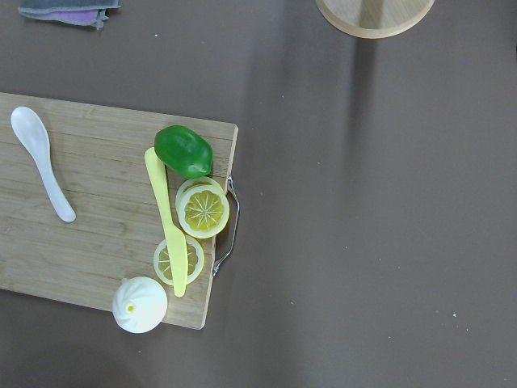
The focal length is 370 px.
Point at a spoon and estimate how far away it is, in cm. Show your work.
Pixel: (29, 129)
Endpoints: (17, 107), (75, 217)
Span in the image = √((75 - 17)² + (217 - 107)²) = 124 px
Real span ≈ 14.8 cm
Depth = focal length × real span / span in the image = 370 × 14.8 / 124 = 44.2 cm
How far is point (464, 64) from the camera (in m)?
0.431
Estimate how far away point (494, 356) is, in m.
0.397
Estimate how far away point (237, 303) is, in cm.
43.0
